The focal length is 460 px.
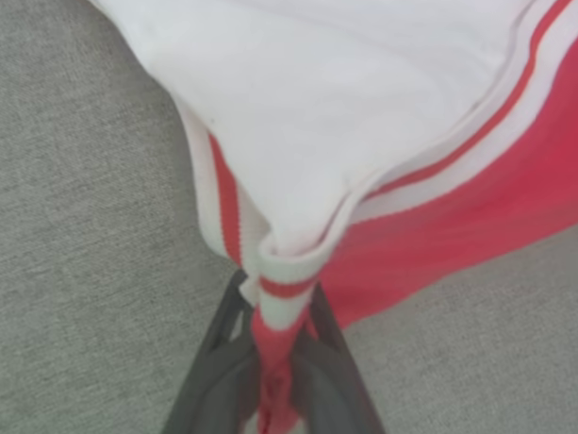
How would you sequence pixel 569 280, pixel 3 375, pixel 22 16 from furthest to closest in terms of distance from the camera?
pixel 569 280, pixel 22 16, pixel 3 375

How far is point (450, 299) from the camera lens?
0.585 feet

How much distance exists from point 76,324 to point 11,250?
3.2 cm

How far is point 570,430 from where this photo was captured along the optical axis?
186mm

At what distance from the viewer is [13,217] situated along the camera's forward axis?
0.502 ft

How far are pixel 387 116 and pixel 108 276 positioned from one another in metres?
0.107

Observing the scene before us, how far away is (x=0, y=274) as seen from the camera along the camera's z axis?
0.149 meters

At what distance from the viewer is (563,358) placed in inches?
7.39

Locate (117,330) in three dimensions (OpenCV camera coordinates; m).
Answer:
(-0.058, 0.038, 0.153)

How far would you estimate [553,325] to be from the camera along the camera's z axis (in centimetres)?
18.7

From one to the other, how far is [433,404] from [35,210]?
16.2cm

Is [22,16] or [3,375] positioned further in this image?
[22,16]

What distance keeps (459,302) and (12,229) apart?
16.4 cm

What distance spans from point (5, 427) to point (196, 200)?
0.097 metres

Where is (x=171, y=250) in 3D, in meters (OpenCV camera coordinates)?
(-0.041, 0.012, 0.160)

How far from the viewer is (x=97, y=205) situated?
15.8 cm

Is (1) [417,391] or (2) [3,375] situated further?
(1) [417,391]

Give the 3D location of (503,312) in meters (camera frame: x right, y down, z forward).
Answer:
(0.087, 0.039, 0.183)

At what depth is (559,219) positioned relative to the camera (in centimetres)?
18.6

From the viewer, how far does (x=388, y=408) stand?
17.1 centimetres

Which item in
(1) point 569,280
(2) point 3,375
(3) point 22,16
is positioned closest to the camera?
(2) point 3,375

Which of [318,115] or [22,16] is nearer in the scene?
[318,115]
